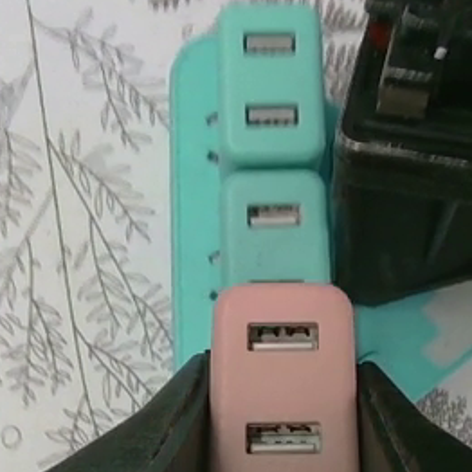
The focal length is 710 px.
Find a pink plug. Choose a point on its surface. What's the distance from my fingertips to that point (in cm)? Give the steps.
Where the fingertips would meet: at (285, 374), depth ≈ 14.9 cm
Pink plug: at (283, 411), depth ≈ 12.1 cm
Ahead = object depth − fingertip depth = 12.1 − 14.9 = -2.8 cm
Right of the fingertips ≈ 0.0 cm
Down from the fingertips ≈ 0.3 cm
Straight-line distance = √(ahead² + right² + down²) = √((-2.8)² + 0.0² + 0.3²) = 2.8 cm
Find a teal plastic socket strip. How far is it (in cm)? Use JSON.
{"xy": [256, 123], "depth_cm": 16.7}
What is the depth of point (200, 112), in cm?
20.7
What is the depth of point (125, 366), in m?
0.230
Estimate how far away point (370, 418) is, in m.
0.117
